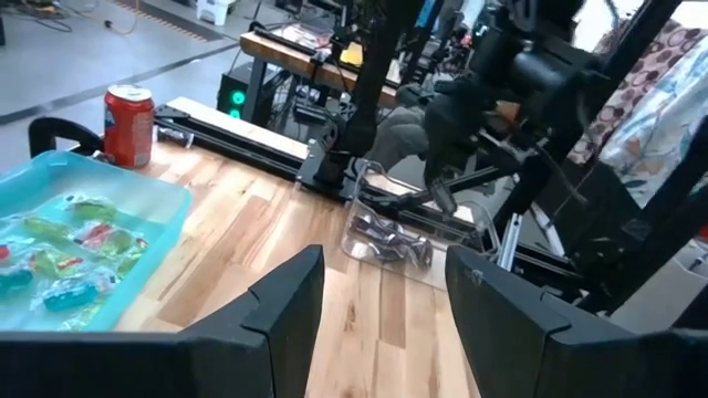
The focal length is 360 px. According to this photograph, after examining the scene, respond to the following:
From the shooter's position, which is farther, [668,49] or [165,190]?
[668,49]

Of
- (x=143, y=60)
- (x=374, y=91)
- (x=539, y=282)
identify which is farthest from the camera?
(x=143, y=60)

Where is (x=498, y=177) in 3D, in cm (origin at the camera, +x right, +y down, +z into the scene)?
(26.6, -4.6, 67.1)

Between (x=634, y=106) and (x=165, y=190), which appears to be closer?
(x=165, y=190)

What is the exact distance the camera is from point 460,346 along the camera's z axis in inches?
20.56

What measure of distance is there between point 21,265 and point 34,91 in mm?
2506

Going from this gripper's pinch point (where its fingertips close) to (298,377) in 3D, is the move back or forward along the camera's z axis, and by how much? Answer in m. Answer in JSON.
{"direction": "back", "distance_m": 0.033}

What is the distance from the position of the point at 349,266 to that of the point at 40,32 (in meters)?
3.639

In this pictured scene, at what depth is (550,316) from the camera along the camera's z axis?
6.5cm

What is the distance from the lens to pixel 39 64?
241.7 centimetres

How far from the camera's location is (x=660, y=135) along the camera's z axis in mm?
2179

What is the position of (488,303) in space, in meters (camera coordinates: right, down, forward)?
(0.029, 0.022, 0.079)

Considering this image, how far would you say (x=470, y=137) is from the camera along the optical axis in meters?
0.420

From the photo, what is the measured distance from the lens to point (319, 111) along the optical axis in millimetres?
2676

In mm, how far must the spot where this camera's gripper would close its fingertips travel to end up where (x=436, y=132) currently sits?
332

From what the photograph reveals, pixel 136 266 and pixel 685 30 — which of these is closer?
pixel 136 266

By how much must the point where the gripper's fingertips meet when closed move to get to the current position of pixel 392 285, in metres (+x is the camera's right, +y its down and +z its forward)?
(0.048, 0.115, 0.466)

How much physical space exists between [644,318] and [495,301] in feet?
9.650

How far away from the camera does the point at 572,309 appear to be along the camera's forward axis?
0.225 ft

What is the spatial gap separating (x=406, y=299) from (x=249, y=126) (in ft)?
1.817

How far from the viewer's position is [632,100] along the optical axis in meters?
2.817

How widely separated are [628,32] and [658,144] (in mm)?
2228

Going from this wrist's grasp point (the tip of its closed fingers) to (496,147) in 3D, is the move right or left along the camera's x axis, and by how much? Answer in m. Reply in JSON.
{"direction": "right", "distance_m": 0.159}

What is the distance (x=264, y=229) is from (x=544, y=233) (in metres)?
3.248

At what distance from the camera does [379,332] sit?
492 millimetres

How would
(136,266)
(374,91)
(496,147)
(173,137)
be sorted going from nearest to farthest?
1. (136,266)
2. (496,147)
3. (374,91)
4. (173,137)

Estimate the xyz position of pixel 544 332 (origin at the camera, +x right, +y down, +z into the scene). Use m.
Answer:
(0.032, 0.022, 0.061)
